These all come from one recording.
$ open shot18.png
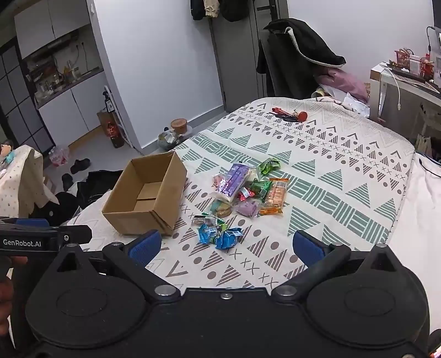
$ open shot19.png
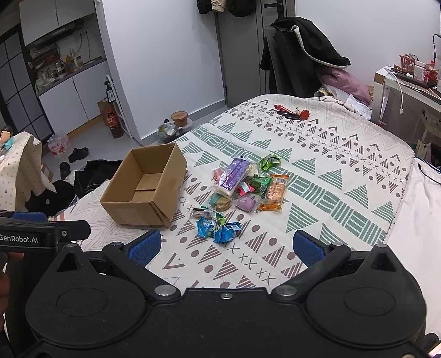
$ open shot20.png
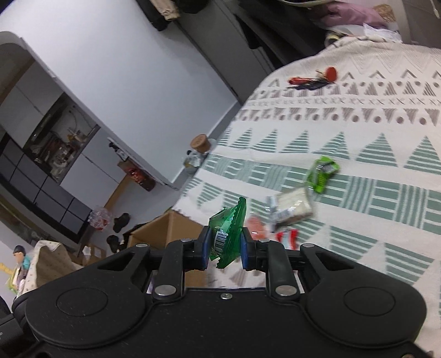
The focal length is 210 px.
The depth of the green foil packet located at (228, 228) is twelve centimetres.
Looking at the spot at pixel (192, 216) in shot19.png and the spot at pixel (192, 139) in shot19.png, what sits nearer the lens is the spot at pixel (192, 216) in shot19.png.
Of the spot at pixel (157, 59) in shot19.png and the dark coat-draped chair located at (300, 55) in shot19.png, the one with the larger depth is the spot at pixel (157, 59) in shot19.png.
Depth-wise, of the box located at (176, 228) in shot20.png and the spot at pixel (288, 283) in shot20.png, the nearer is the spot at pixel (288, 283) in shot20.png.
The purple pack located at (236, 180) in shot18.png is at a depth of forty-seven centimetres.
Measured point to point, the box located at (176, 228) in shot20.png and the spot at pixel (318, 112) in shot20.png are thirty-six centimetres apart.
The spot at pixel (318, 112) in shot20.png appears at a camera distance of thirty-nine centimetres.
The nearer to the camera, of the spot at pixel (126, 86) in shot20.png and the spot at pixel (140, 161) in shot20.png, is the spot at pixel (126, 86) in shot20.png.
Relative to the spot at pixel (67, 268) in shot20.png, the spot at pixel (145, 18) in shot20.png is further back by thirty-seven centimetres.
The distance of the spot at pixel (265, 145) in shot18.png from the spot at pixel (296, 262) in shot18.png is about thirty-nine centimetres.
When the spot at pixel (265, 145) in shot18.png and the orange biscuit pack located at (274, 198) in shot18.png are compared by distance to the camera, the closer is the orange biscuit pack located at (274, 198) in shot18.png.
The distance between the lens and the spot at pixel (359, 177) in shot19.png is forty-six centimetres.
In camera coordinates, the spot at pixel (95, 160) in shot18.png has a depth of one hundred sixty-nine centimetres.
